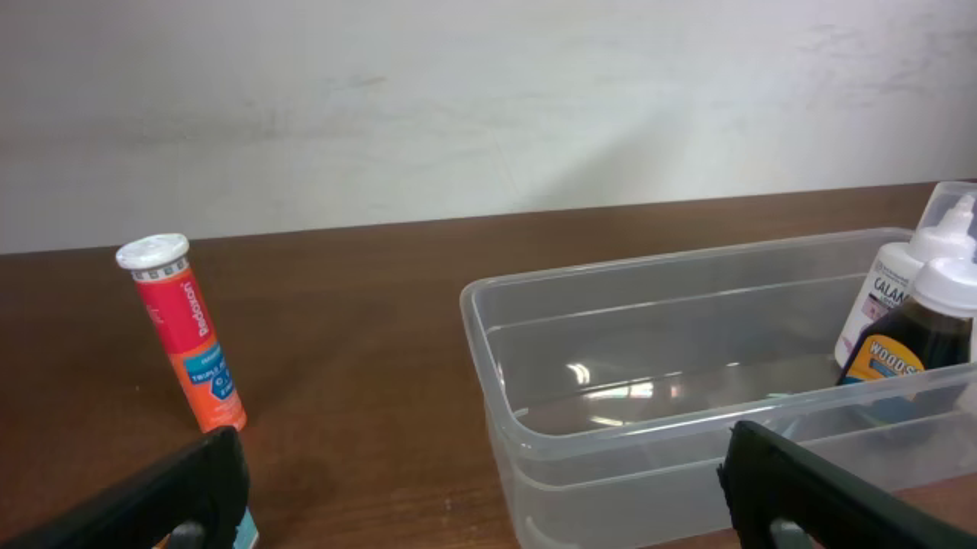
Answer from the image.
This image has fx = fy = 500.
**Question:** Would a gripper starting at the right edge of the image have less or more risk of hitting the bottle at (941, 241) than one at the left edge?
[1] more [2] less
**Answer:** 1

**Question:** From the camera's perspective, should a hand pushing the bottle at (941, 241) sideways toward the gripper start on its left or right side?
[1] right [2] left
**Answer:** 1

